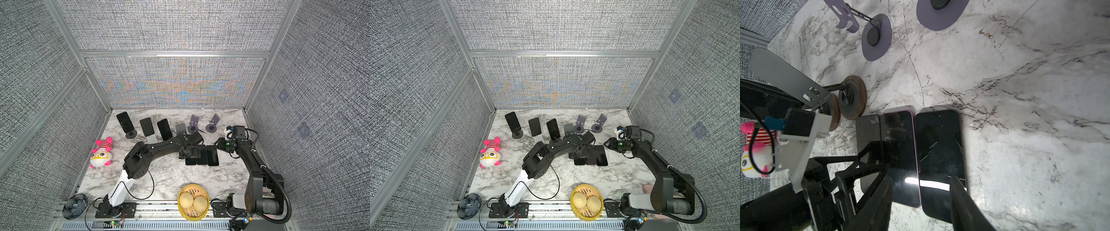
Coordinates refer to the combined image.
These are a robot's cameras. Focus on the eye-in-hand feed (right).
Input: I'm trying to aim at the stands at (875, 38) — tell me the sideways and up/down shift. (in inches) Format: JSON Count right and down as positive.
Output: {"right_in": -3.1, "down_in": -3.6}
